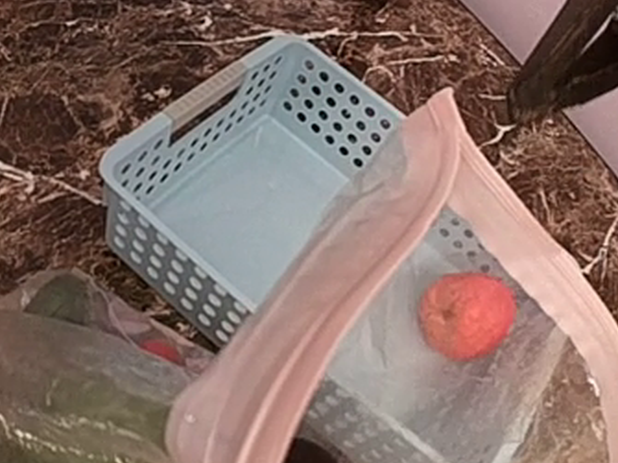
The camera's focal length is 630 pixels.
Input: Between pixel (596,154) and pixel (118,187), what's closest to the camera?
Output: Pixel (118,187).
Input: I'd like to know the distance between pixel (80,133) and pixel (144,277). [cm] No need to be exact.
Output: 13 centimetres.
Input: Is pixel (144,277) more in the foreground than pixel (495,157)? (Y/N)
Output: Y.
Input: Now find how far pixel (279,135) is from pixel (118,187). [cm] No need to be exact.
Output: 20 centimetres.
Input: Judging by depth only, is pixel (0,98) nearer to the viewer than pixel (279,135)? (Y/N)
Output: Y.
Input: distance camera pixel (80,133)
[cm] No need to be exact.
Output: 45 centimetres.
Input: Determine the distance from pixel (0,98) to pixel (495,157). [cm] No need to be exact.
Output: 46 centimetres.
